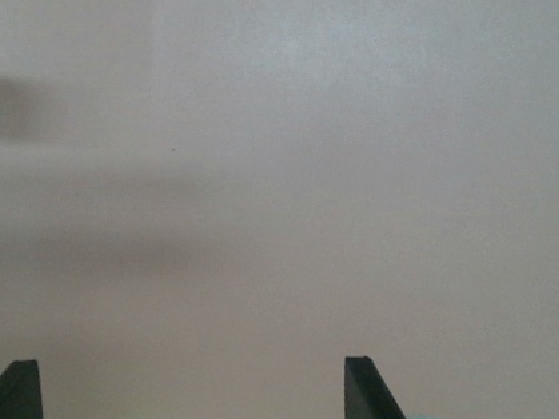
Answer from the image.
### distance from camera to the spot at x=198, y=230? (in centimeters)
66.3 centimeters.

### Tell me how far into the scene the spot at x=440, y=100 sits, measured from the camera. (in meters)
0.654 meters.

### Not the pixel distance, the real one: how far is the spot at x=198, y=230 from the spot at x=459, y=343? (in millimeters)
382 millimeters.

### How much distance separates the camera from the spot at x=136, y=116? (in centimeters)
62.5 centimeters.

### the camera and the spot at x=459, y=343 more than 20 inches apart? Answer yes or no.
Yes.

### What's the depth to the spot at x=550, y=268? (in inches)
28.1 inches.

